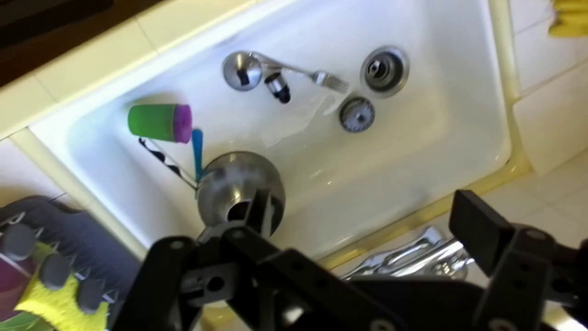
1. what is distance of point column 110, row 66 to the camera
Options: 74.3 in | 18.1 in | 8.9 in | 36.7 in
18.1 in
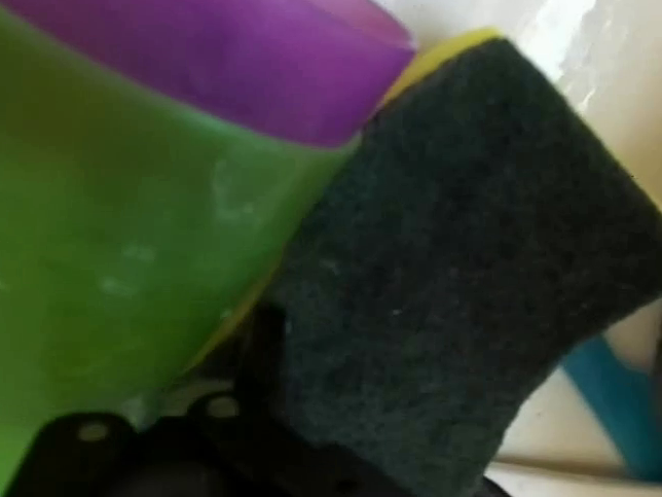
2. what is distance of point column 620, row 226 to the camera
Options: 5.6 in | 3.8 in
5.6 in
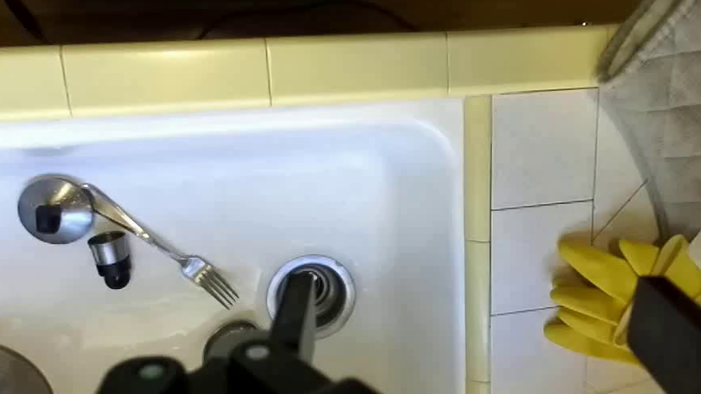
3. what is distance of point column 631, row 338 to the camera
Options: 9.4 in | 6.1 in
6.1 in
